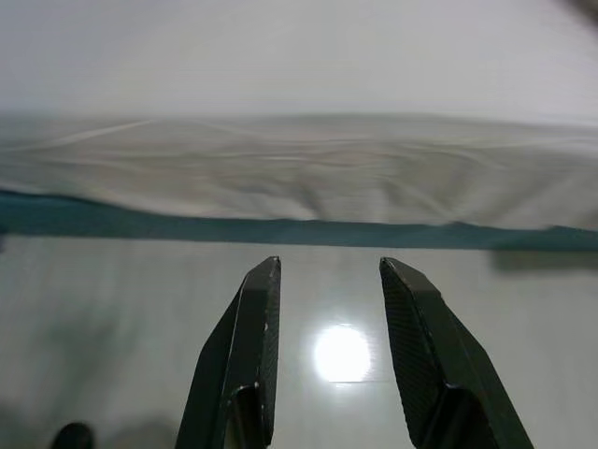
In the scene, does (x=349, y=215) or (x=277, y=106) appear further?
(x=349, y=215)

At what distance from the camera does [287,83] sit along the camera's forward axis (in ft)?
1.381

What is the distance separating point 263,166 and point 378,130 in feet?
0.523

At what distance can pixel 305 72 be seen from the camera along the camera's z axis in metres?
0.425

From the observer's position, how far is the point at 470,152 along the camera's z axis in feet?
1.571

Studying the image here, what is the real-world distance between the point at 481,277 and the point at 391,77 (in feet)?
1.932

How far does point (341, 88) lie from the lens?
1.381 feet

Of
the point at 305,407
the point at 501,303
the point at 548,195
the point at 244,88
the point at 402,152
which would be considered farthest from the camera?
the point at 501,303

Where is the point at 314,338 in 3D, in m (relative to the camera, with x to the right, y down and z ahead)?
(0.029, 0.227, 0.729)

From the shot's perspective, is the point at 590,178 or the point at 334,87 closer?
the point at 334,87

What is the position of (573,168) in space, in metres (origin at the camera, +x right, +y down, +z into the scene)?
(0.367, -0.069, 0.504)

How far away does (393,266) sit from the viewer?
0.102m

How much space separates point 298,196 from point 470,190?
25.5 centimetres

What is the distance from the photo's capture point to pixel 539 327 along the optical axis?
818 millimetres

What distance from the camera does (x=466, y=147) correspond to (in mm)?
472

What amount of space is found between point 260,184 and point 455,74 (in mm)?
289

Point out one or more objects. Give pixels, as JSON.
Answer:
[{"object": "glossy pale floor", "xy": [112, 318]}]

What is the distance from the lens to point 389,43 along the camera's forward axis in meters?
0.444
